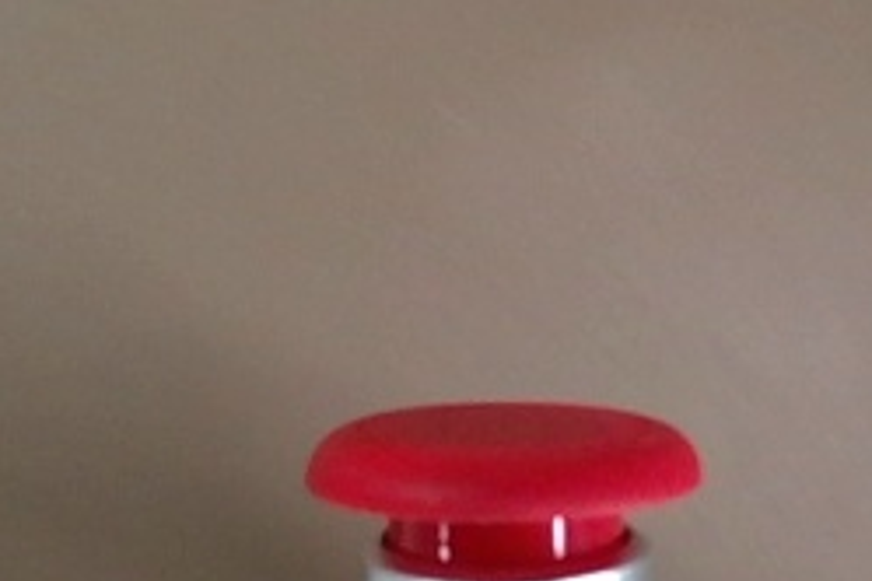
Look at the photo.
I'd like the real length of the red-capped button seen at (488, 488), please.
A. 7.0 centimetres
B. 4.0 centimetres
B. 4.0 centimetres
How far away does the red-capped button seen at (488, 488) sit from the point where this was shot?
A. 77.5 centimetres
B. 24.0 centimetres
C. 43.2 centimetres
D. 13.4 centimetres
D. 13.4 centimetres
